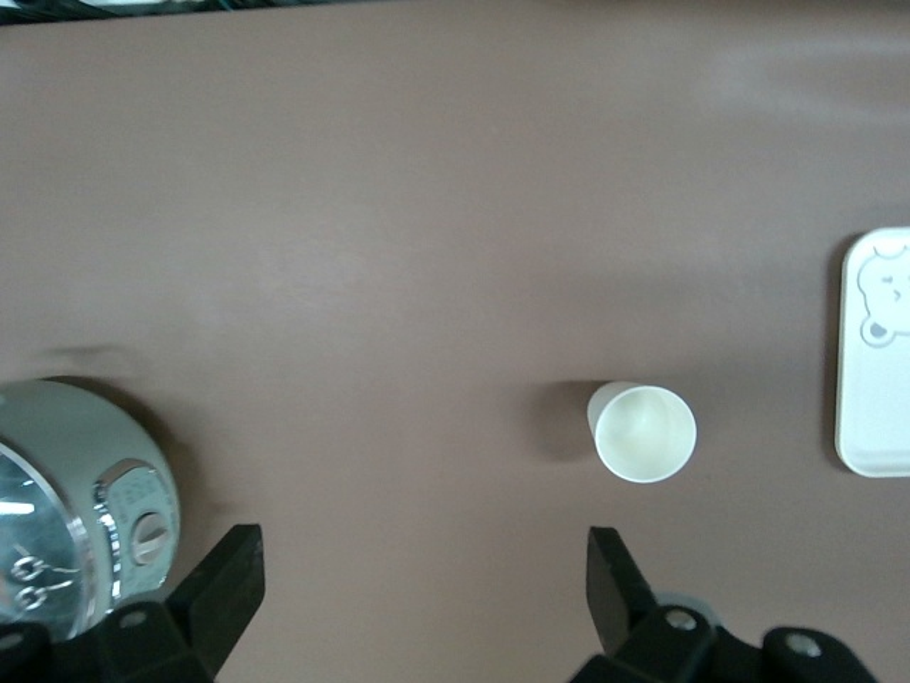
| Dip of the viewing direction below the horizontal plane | 84 deg |
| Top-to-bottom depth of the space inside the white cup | 8 cm |
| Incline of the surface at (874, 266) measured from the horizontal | 1 deg |
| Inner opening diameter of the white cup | 7 cm |
